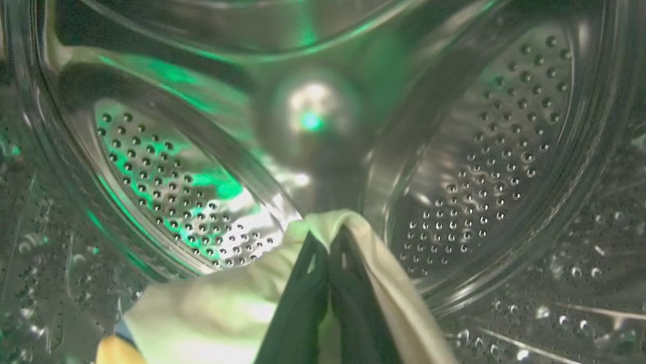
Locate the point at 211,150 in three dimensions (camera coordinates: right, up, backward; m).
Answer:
(-0.106, 0.030, -0.284)

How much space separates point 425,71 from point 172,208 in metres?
0.274

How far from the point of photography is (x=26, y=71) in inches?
9.25

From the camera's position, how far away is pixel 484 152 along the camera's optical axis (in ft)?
0.824

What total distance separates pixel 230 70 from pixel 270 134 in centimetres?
6.2

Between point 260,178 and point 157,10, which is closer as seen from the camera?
point 157,10

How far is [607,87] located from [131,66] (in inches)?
14.83

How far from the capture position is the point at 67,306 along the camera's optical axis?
0.235 meters

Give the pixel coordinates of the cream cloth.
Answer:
(211,326)

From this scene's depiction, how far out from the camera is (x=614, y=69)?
19.3cm

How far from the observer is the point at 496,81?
9.00 inches

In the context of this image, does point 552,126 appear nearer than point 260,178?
Yes

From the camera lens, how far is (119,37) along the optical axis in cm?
23.9

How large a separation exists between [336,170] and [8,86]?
0.898 ft

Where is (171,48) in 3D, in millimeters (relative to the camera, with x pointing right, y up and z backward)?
(-125, 110, -242)

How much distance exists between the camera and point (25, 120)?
240 millimetres

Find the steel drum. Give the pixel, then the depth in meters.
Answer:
[494, 151], 0.249 meters

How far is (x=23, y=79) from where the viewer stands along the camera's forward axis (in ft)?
0.772
